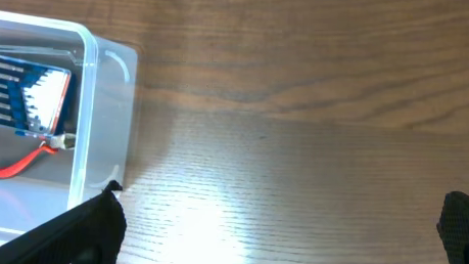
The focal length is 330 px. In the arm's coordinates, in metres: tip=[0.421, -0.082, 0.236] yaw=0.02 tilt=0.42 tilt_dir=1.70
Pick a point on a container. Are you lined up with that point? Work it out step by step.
Container: at (3, 207)
Where the gripper would land: (292, 129)
Offset right in the picture ≈ -0.320 m
Offset up in the picture ≈ -0.091 m
Picture right, in the arm's axes = (cos(yaw), sin(yaw)) = (cos(0.02), sin(0.02)) = (1.000, 0.020)
Picture up, in the arm's axes = (-sin(yaw), cos(yaw)) = (-0.020, 1.000)
Move = offset right · picture right + offset up · picture up = -0.320 · (1.000, 0.020) + (-0.091) · (-0.020, 1.000) = (-0.318, -0.097) m
Target = tip + move = (0.421, -0.082) + (-0.318, -0.097) = (0.103, -0.179) m
Distance to move = √((-0.318)² + (-0.097)²) = 0.332 m
Lined up (within 0.02 m)? 0.332 ≥ 0.02, so no
